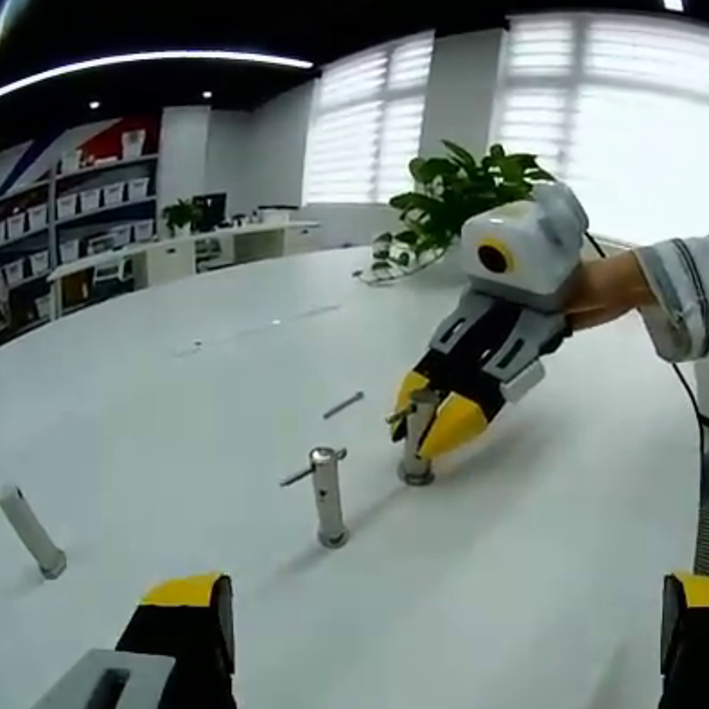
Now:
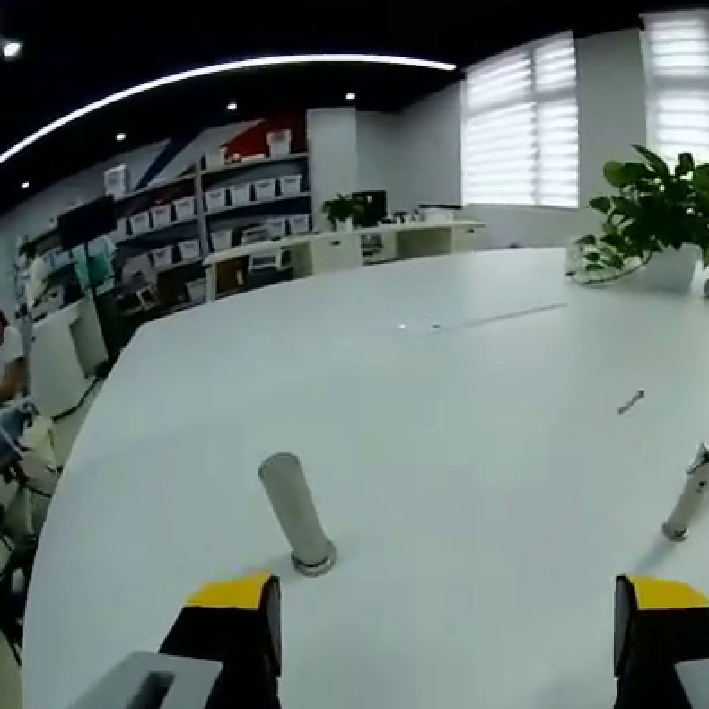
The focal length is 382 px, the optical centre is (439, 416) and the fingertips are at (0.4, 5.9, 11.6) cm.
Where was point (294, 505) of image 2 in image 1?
[25, 525]
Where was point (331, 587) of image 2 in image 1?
[60, 589]
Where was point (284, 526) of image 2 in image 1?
[25, 542]
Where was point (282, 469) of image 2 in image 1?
[10, 498]
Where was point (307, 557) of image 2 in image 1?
[44, 565]
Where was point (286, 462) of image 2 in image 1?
[11, 493]
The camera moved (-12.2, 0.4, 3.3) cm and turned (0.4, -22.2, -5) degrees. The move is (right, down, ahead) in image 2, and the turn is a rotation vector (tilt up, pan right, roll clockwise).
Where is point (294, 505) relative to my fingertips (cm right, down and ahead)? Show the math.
In image 1: (25, 525)
Lens distortion: too large to triangulate
Depth by eye ≈ 15.8 cm
Right of the camera ≈ -6.5 cm
Down from the camera ≈ 4.0 cm
From the fingertips = (right, down, depth) - fingertips = (-6.5, 4.0, 15.8) - (0.4, 5.9, 11.6) = (-6.9, -1.9, 4.2) cm
Is that point where the fingertips would close? no
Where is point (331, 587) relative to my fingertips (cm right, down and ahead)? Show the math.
In image 1: (60, 589)
Lens distortion: too large to triangulate
Depth by eye ≈ 17.0 cm
Right of the camera ≈ -5.4 cm
Down from the camera ≈ 8.5 cm
From the fingertips = (right, down, depth) - fingertips = (-5.4, 8.5, 17.0) - (0.4, 5.9, 11.6) = (-5.8, 2.6, 5.4) cm
Is that point where the fingertips would close? no
